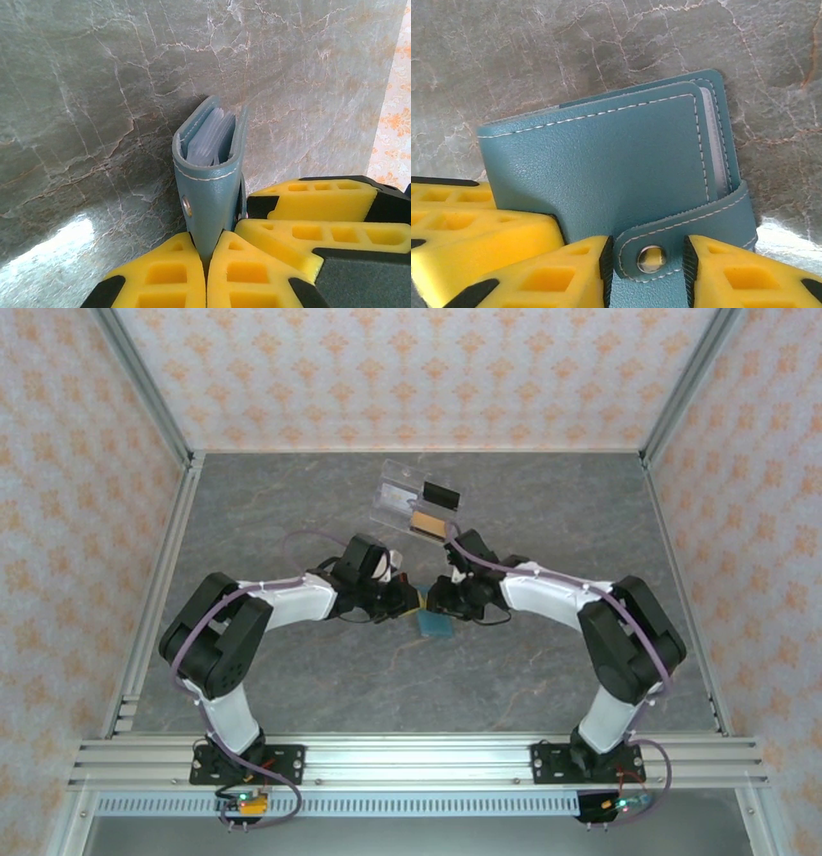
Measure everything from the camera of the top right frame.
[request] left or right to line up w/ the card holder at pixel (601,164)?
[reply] From what I can see, left.
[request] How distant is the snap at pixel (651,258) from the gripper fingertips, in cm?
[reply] About 0.5 cm.
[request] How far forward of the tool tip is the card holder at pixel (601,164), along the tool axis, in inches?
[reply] 0.3 in or so.
